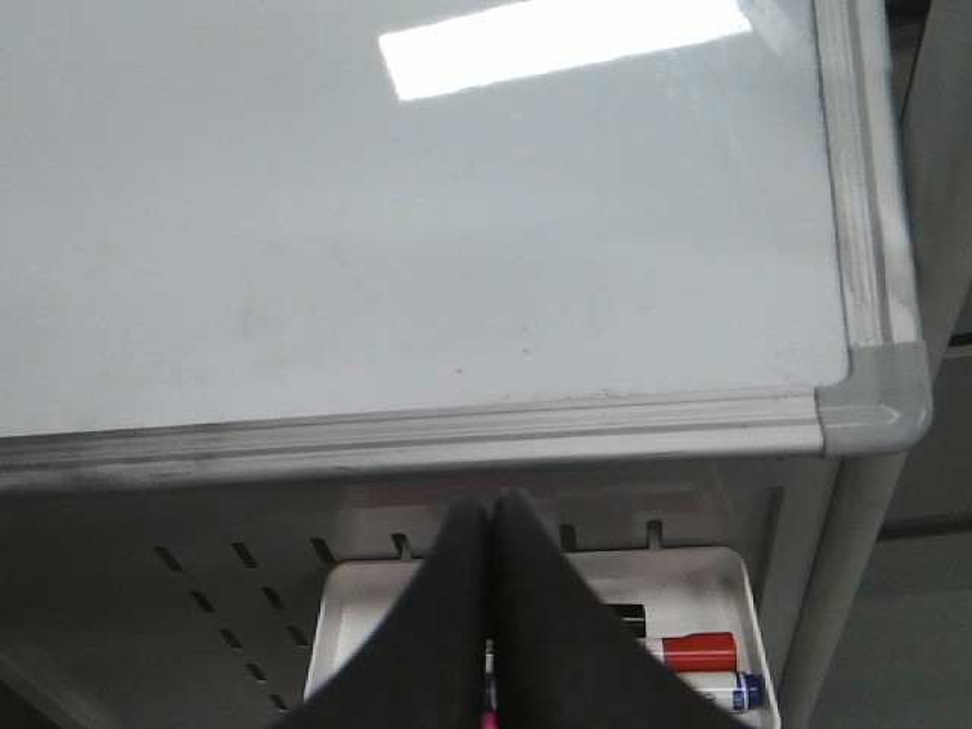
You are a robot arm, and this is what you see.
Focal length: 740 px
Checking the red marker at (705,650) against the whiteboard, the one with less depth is the whiteboard.
